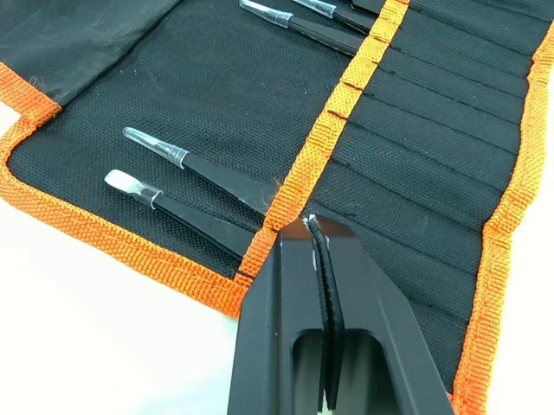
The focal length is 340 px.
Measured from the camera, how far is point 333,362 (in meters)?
0.06

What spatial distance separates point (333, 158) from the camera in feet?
0.37

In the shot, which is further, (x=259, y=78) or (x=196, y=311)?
(x=259, y=78)

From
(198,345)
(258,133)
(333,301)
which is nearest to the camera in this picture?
(333,301)

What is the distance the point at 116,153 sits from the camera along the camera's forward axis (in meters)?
0.12

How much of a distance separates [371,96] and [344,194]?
4.4cm

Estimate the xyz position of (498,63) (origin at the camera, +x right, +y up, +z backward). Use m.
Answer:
(0.091, 0.058, -0.140)

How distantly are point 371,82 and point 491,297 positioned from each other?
84 mm

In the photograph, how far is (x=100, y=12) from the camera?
0.434ft

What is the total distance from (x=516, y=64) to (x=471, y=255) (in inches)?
3.49

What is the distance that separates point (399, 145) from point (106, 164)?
9.8 centimetres

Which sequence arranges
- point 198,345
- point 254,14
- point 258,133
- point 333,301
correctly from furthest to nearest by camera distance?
1. point 254,14
2. point 258,133
3. point 198,345
4. point 333,301

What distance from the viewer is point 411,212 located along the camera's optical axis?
0.11 meters

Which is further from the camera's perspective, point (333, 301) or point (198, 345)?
point (198, 345)

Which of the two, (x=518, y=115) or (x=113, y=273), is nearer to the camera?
(x=113, y=273)

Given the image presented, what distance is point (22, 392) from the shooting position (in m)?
0.09

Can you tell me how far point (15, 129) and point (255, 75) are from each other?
0.276 ft

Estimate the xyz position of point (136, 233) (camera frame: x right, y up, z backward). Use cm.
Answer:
(-4.2, -0.8, -10.3)

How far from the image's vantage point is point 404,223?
108mm

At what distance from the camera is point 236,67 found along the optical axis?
133 millimetres

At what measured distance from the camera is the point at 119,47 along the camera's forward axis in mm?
130

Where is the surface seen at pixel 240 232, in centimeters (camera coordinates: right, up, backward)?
(-1.1, -0.8, -10.5)
